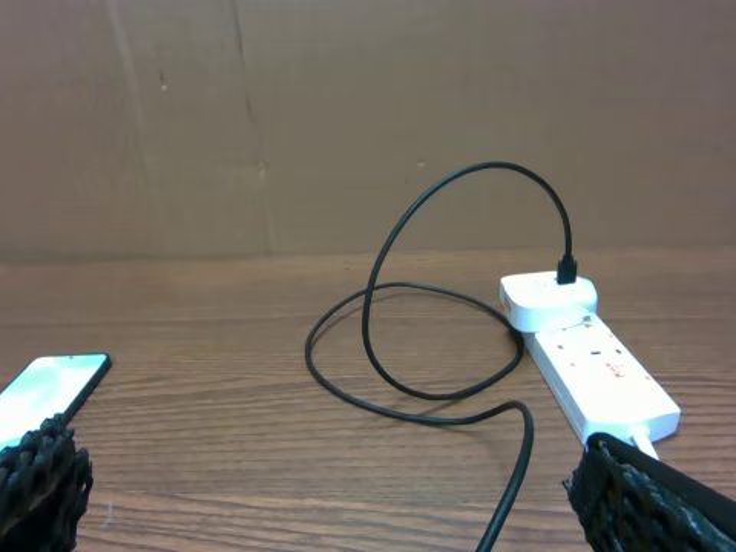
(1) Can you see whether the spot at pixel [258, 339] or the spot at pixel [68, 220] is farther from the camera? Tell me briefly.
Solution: That would be the spot at pixel [68, 220].
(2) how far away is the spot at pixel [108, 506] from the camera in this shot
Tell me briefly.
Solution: Maybe 30.4 centimeters.
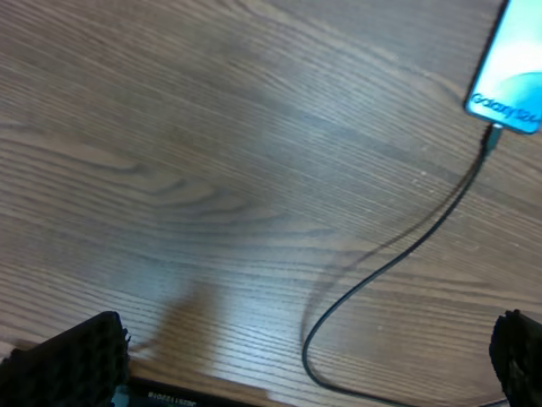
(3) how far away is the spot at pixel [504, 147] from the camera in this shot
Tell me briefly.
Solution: Maybe 32.7 centimeters.
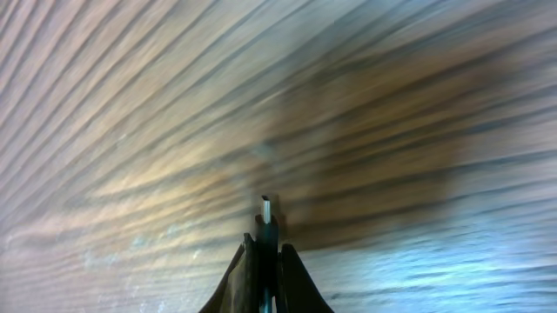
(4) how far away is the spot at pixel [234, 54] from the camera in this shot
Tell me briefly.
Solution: Maybe 8.6 centimeters.
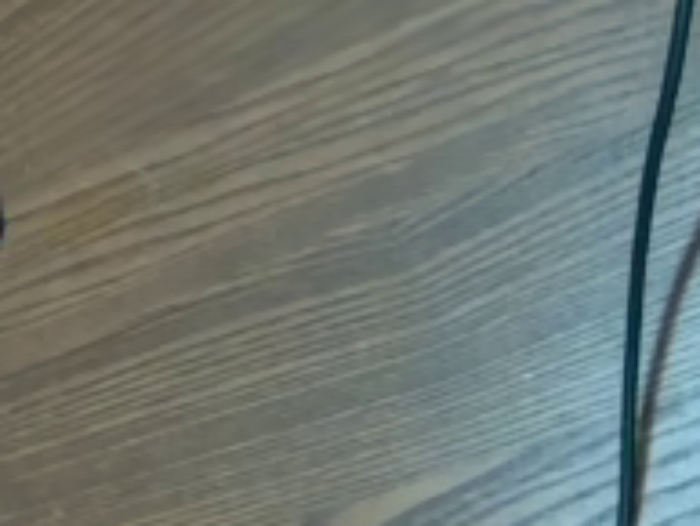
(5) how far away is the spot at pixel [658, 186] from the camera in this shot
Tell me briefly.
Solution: Maybe 40.3 centimeters.
